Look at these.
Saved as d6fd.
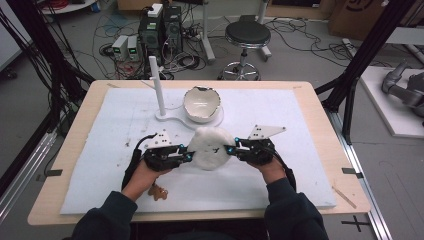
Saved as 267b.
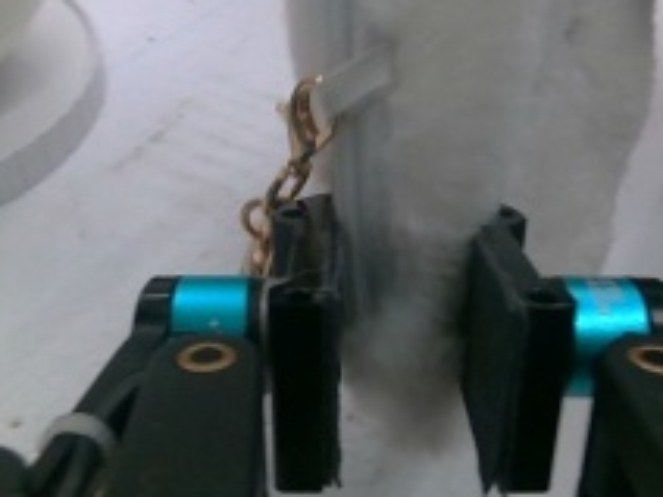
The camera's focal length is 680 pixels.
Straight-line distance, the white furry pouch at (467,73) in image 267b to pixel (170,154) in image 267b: 0.15 metres.
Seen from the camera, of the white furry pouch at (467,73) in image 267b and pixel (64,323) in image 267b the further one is pixel (64,323) in image 267b.
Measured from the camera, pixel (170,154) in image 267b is 0.23 metres away.
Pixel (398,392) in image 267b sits 0.12 metres from the camera.
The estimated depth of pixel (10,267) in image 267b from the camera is 0.19 metres.
